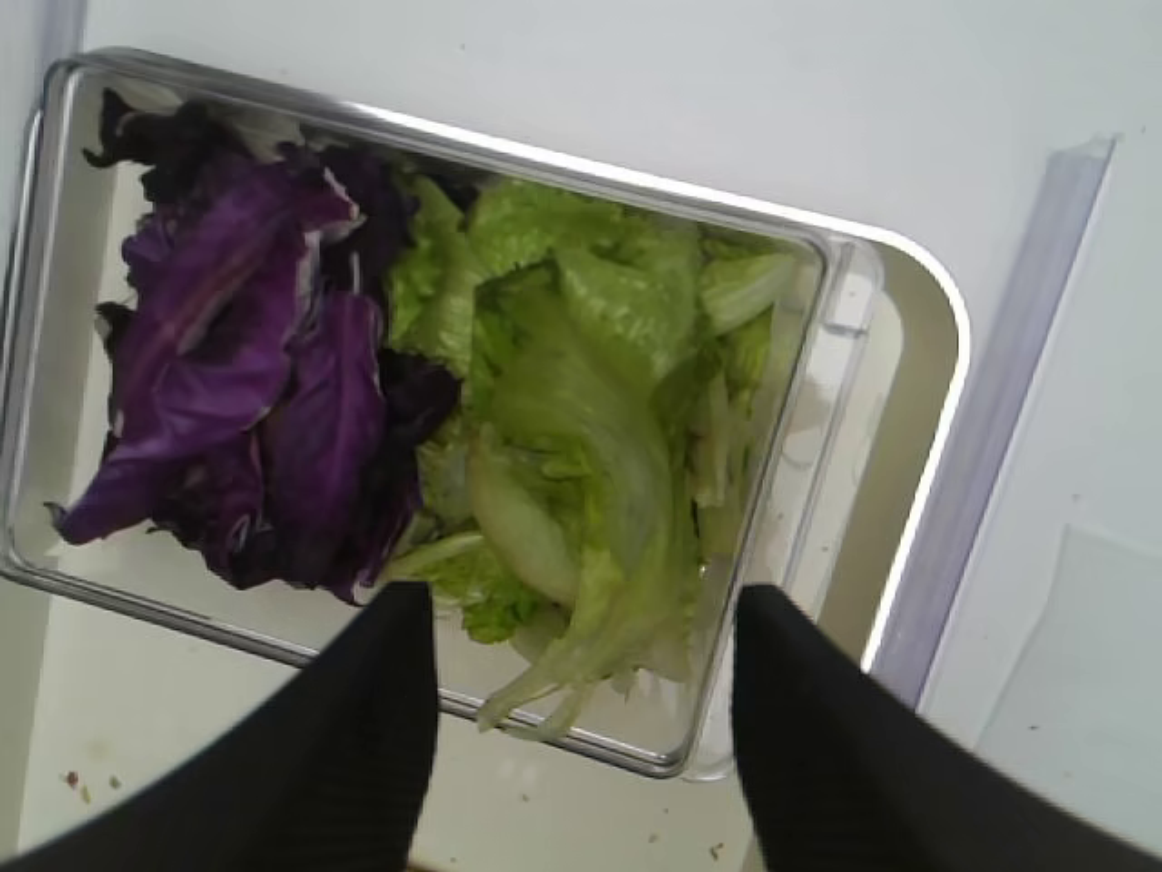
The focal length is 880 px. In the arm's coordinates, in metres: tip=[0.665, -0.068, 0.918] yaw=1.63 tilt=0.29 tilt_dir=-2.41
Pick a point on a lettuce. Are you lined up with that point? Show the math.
Lettuce: at (583, 400)
Spot straight below the gripper: (654, 484)
Gap right in the image ≈ -0.017 m
Gap up in the image ≈ 0.021 m
Image right, in the arm's axes = (cos(yaw), sin(yaw)) = (cos(1.63), sin(1.63)) = (-0.059, 0.998)
Image up, in the arm's axes = (-sin(yaw), cos(yaw)) = (-0.998, -0.059)
Move = gap right × image right + gap up × image up = -0.017 × (-0.059, 0.998) + 0.021 × (-0.998, -0.059) = (-0.020, -0.018) m
New position = tip + move = (0.665, -0.068) + (-0.020, -0.018) = (0.645, -0.086) m
Distance to move = √((-0.020)² + (-0.018)²) = 0.027 m
Lined up (within 0.02 m)? 0.027 ≥ 0.02, so no
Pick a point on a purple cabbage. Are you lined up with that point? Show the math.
Purple cabbage: at (238, 400)
Spot straight below the gripper: (654, 484)
Gap right in the image ≈ -0.113 m
Gap up in the image ≈ 0.016 m
Image right, in the arm's axes = (cos(yaw), sin(yaw)) = (cos(1.63), sin(1.63)) = (-0.059, 0.998)
Image up, in the arm's axes = (-sin(yaw), cos(yaw)) = (-0.998, -0.059)
Move = gap right × image right + gap up × image up = -0.113 × (-0.059, 0.998) + 0.016 × (-0.998, -0.059) = (-0.009, -0.114) m
New position = tip + move = (0.665, -0.068) + (-0.009, -0.114) = (0.656, -0.182) m
Distance to move = √((-0.009)² + (-0.114)²) = 0.114 m
Lined up (within 0.02 m)? 0.114 ≥ 0.02, so no
